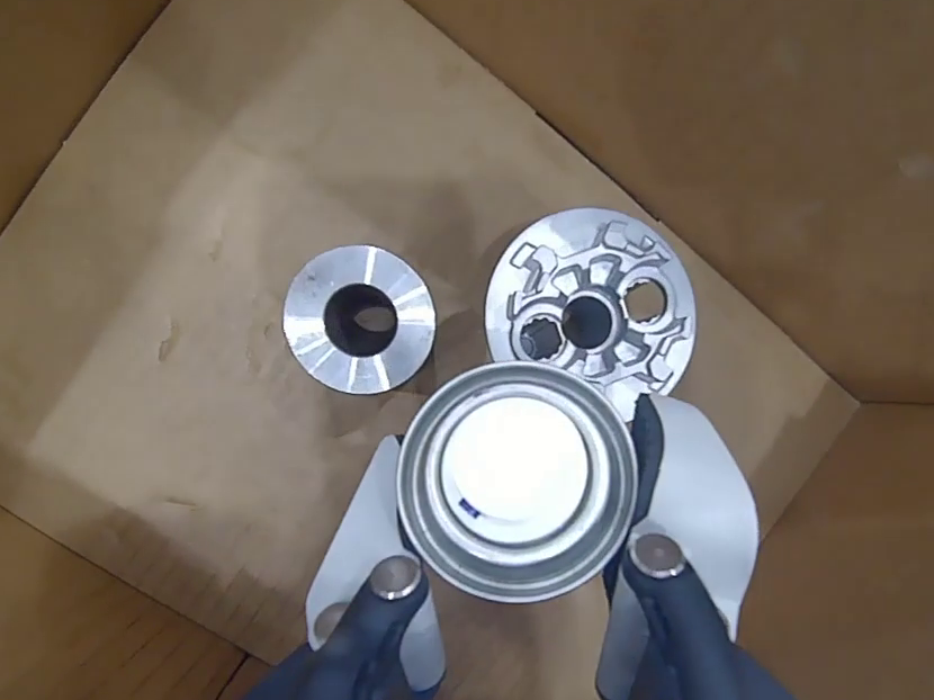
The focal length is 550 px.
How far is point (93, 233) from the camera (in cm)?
17.2
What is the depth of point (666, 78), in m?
0.136
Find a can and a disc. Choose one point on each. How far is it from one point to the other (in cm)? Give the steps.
Can: at (513, 477), depth ≈ 10.1 cm
Disc: at (537, 281), depth ≈ 17.2 cm
Offset across the image ≈ 5.4 cm
Depth offset = 17.2 − 10.1 = 7.1 cm
Distance = √(offset across the image² + depth offset²) = √(5.4² + 7.1²) = 8.9 cm
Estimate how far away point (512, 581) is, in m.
0.099
